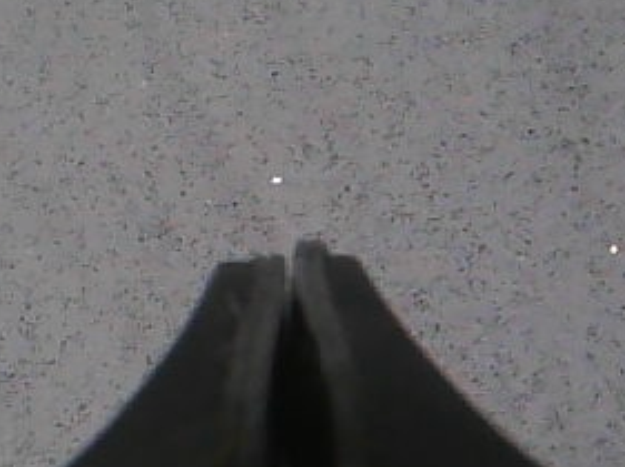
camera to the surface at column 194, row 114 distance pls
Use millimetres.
563
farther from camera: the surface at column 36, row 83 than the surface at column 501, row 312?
yes
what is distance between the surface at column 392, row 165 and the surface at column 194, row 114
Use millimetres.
116
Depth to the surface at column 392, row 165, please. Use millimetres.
509
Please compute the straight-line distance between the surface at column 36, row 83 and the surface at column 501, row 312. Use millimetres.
303
